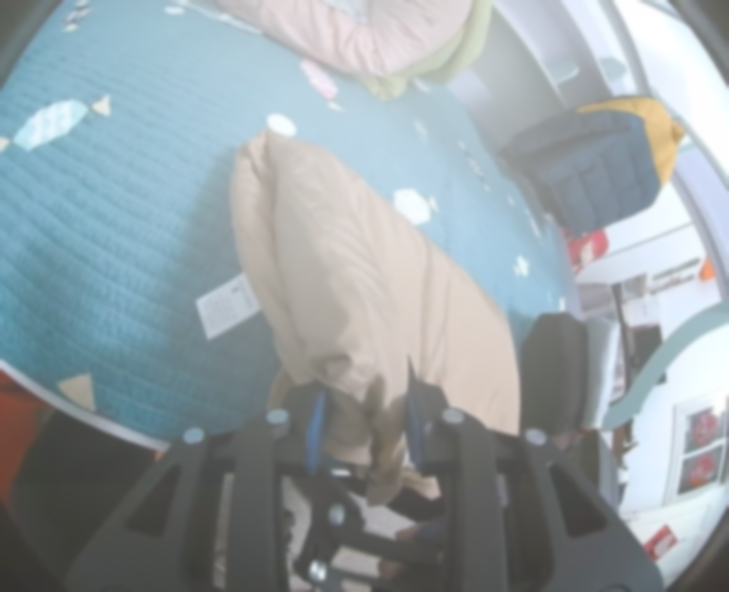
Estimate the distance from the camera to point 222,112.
23.8 cm or so.
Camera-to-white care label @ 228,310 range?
Roughly 20.6 cm.
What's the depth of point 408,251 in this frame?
Estimated at 24.5 cm.
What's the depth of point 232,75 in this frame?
25.3 cm from the camera.
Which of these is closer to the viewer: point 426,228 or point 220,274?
The nearer one is point 220,274.
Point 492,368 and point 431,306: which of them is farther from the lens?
Point 492,368 is further.
